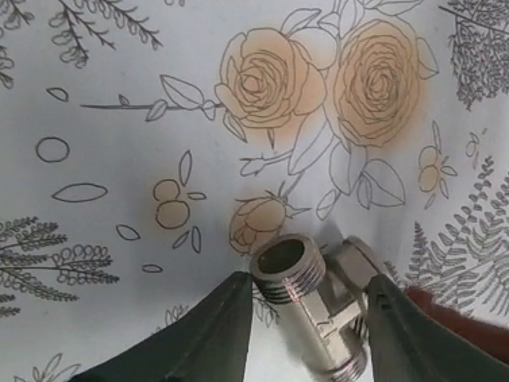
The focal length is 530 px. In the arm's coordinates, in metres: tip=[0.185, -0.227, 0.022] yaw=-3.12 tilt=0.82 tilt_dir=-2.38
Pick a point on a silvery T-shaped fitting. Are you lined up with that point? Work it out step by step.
Silvery T-shaped fitting: pixel (312, 286)
Where the gripper would land if it went straight down: (306, 284)
Error right in the picture ≈ 0.001 m
Error up in the picture ≈ -0.001 m
Picture right, in the arm's axes = (cos(yaw), sin(yaw)) = (cos(-3.12), sin(-3.12)) = (-1.000, -0.022)
Picture up, in the arm's axes = (-sin(yaw), cos(yaw)) = (0.022, -1.000)
Move = error right × picture right + error up × picture up = 0.001 × (-1.000, -0.022) + (-0.001) × (0.022, -1.000) = (-0.001, 0.001) m
New position = tip + move = (0.185, -0.227) + (-0.001, 0.001) = (0.184, -0.226) m
Distance to move = √((-0.001)² + 0.001²) = 0.001 m
Lined up (within 0.02 m)? 0.001 < 0.02, so yes
